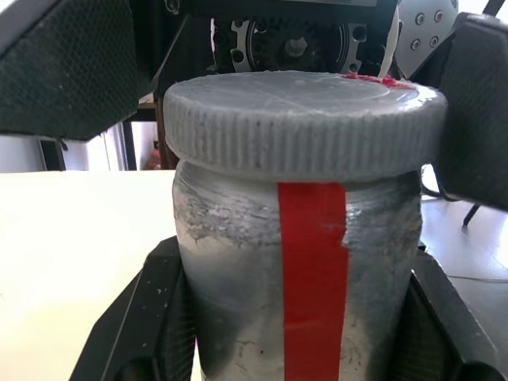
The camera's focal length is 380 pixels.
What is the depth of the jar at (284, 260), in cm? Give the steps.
True size ≈ 4.2 cm
Endpoints: (182, 260), (414, 260)
Size in pixels = 414 - 182 = 232 px
Distance = focal length * true size / size in pixels = 380 * 4.2 / 232 = 6.9 cm
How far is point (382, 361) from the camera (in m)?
0.072
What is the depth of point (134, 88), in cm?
9.1
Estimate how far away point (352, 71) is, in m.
0.118
